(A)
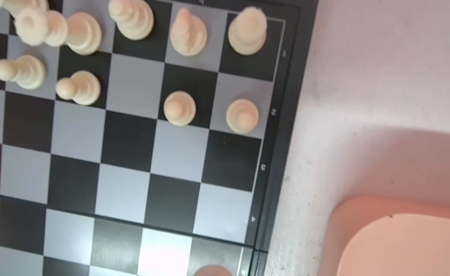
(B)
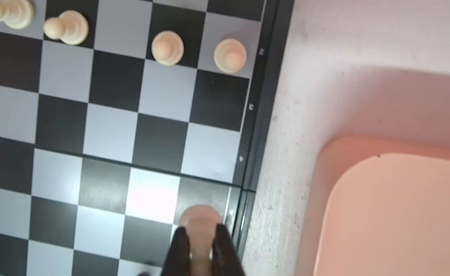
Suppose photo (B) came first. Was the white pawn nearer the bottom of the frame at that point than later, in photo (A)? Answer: no
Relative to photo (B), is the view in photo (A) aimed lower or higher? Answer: higher
